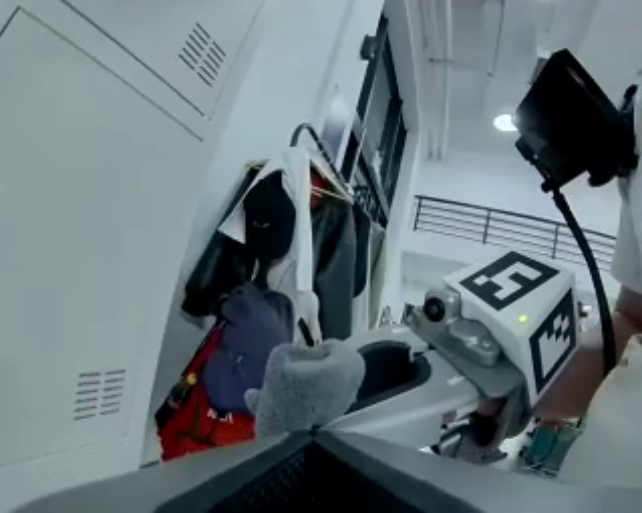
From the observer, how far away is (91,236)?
26.9 centimetres

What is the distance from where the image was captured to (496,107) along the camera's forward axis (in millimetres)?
4598

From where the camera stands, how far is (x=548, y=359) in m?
0.150

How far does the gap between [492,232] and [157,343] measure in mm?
6354

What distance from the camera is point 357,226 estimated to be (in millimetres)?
1323

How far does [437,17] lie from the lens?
3.478m

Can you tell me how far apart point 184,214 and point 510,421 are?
0.406 metres

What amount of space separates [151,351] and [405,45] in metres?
4.667

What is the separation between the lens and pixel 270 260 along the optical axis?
0.959m

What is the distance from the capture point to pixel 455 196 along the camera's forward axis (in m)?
5.943

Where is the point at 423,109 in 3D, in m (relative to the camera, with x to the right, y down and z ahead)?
(1.859, -2.696, 5.194)

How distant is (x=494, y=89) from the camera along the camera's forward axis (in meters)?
4.273

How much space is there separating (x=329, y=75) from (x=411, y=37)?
2914mm

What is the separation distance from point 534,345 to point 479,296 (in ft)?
0.163

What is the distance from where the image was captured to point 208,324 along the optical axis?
3.569ft

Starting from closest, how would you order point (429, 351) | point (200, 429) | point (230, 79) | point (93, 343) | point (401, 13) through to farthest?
point (429, 351) < point (93, 343) < point (230, 79) < point (200, 429) < point (401, 13)

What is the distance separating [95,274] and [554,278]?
1.321ft

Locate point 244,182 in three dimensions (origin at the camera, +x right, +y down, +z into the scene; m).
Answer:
(-0.286, -0.284, 1.119)

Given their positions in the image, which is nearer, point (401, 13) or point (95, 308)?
point (95, 308)

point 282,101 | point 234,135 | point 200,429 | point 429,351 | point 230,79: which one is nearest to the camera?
point 429,351

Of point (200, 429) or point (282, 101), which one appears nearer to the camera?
point (200, 429)

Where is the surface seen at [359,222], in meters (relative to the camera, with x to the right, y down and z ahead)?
(0.168, -0.152, 1.333)
